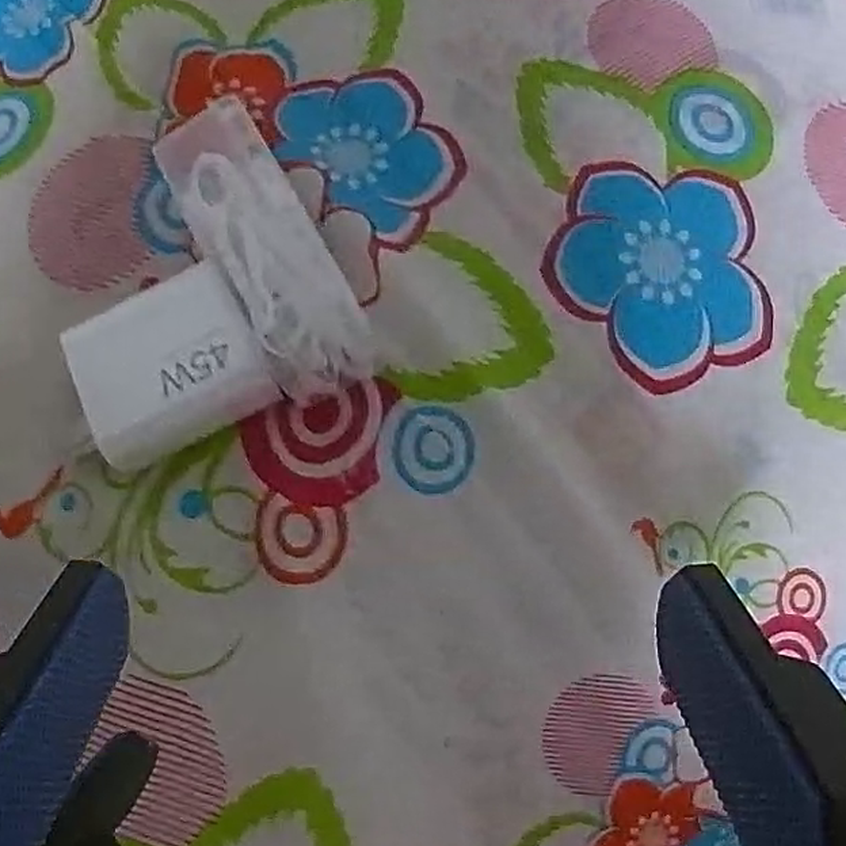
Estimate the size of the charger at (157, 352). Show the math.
Actual size ≈ 4.7 cm
Endpoints: (131, 297), (198, 437)
Size in pixels = √((198 − 131)² + (437 − 297)²) = 155 px
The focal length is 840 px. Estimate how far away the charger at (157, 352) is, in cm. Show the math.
Depth = focal length × actual size ÷ size in pixels = 840 × 4.7 ÷ 155 = 25.5 cm
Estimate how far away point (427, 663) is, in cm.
23.0
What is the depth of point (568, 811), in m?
0.213
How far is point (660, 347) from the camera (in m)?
0.261
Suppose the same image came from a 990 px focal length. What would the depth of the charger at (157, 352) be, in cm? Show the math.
Depth = focal length × actual size ÷ size in pixels = 990 × 4.7 ÷ 155 = 30.0 cm
